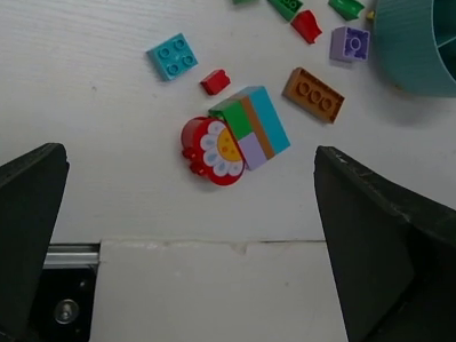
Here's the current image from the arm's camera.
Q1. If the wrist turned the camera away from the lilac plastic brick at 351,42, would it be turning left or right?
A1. Left

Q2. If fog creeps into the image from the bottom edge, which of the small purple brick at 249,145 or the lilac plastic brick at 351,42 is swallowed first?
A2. The small purple brick

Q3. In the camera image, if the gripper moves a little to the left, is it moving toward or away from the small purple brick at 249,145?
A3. Away from

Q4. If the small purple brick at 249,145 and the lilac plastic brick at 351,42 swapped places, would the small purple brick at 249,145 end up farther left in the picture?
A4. No

